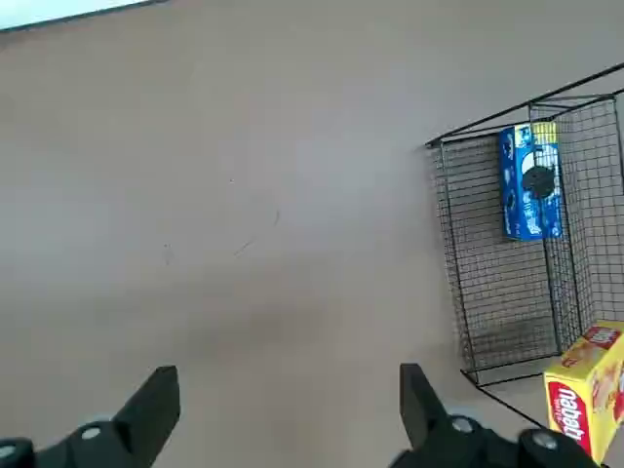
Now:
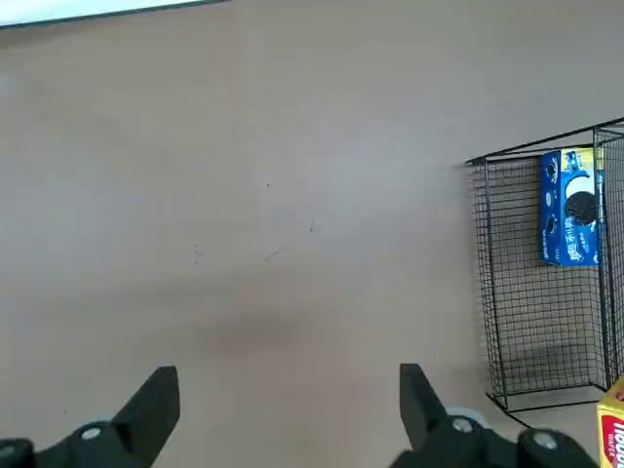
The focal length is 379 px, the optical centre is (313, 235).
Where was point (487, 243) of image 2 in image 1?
[451, 223]
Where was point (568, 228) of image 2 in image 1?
[527, 203]
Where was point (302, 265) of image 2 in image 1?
[269, 257]
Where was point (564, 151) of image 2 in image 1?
[517, 127]
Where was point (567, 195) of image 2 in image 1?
[524, 170]
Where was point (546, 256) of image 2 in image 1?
[508, 233]
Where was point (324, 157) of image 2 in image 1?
[283, 148]
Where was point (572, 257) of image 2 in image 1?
[532, 232]
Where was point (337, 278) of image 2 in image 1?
[305, 267]
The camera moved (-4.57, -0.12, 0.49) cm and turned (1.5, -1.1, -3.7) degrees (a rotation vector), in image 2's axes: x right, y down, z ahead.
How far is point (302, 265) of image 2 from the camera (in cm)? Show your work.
In image 1: (269, 257)
Lens distortion: small
With the camera's turn undone = (269, 257) rotated by (-1.5, 1.1, 3.7) degrees = (275, 264)
Shift in x = 275 − 302 = -27 px
Pixels from centre = 275 − 313 = -38 px
Depth = (focal length × move right − pixels from centre × move ahead) ÷ shift = (379 × (-4.57) − (-38) × 0.49) ÷ (-27) = (-1732.03 − (-18.62)) ÷ (-27) = -1713.41 ÷ (-27) = 63.5 cm
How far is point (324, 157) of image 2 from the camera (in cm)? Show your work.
In image 1: (283, 148)
Lens distortion: small
With the camera's turn undone = (283, 148) rotated by (-1.5, 1.1, 3.7) degrees = (296, 157)
Shift in x = 296 − 324 = -28 px
Pixels from centre = 296 − 313 = -17 px
Depth = (focal length × move right − pixels from centre × move ahead) ÷ shift = (379 × (-4.57) − (-17) × 0.49) ÷ (-28) = (-1732.03 − (-8.33)) ÷ (-28) = -1723.7 ÷ (-28) = 61.6 cm
